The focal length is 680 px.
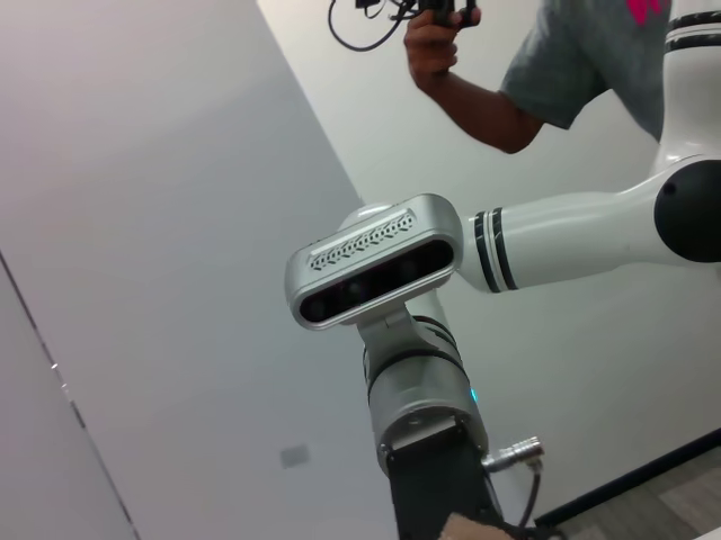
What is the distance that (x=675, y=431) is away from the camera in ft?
8.04

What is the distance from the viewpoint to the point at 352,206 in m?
0.82

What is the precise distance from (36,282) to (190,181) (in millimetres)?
231

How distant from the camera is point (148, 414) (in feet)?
2.75

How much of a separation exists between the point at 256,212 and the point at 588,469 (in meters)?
2.04

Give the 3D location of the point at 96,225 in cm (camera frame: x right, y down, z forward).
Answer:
(-31.6, -5.9, 85.0)

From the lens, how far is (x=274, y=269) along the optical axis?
827mm

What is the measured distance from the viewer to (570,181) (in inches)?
90.53

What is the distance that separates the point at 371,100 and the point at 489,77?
1.386 ft

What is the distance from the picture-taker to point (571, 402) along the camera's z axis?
2.44 m

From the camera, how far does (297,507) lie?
81.7cm

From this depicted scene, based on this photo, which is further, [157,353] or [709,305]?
[709,305]

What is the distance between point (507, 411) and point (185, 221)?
6.109ft

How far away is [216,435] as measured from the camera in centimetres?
82.9

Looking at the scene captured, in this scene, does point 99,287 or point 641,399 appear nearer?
point 99,287

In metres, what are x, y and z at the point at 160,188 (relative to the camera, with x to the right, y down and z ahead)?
(-0.235, -0.104, 0.842)

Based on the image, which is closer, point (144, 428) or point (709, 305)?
point (144, 428)

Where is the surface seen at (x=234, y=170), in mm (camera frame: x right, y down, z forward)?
(-143, -125, 834)

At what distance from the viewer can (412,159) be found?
2349 millimetres

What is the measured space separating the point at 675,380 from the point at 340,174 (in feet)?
6.70

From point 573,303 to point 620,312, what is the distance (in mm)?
162
